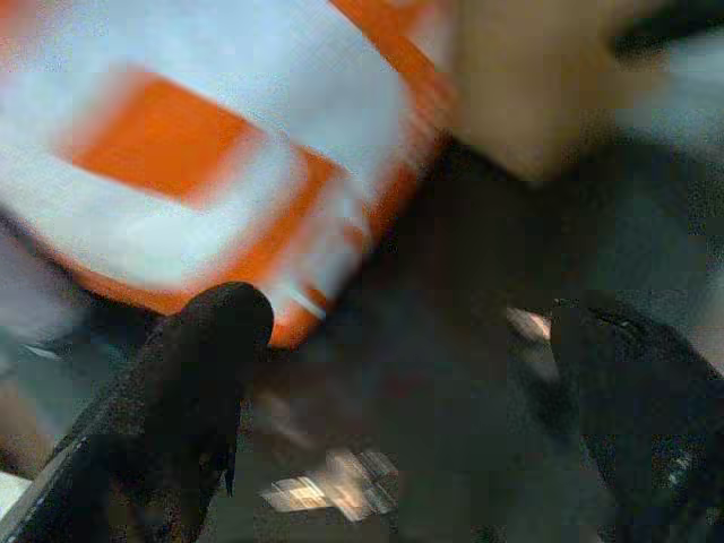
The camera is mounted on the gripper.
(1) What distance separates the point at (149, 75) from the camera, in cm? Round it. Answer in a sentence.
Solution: It's 16 centimeters away.
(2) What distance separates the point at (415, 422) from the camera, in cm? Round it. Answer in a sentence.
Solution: It's 25 centimeters away.
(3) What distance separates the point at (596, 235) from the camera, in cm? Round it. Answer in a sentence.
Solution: It's 31 centimeters away.
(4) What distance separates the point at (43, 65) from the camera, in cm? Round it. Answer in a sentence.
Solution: It's 15 centimeters away.
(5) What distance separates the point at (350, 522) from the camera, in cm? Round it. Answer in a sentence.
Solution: It's 23 centimeters away.
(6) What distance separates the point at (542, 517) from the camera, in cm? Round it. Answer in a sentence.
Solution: It's 22 centimeters away.
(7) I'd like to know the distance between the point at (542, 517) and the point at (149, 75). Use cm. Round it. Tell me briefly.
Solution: 25 centimeters
